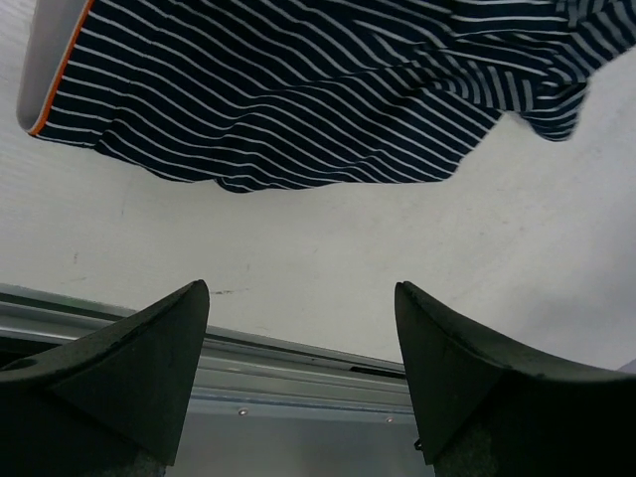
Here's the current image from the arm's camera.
Depth to the spot at (265, 326), please. Use centimetres.
31.6 cm

Depth to the spot at (71, 442), please. Use centimetres.
6.7 cm

Depth to the spot at (500, 219), please. Use centimetres.
29.9 cm

Depth to the spot at (348, 150), please. Use centimetres.
20.3 cm

Depth to the spot at (169, 73), please. Use centimetres.
15.5 cm

Depth to the spot at (566, 285), please. Use centimetres.
40.9 cm

How far away does the spot at (451, 188) sit from the point where this was shot (centimetres)?
26.1 cm

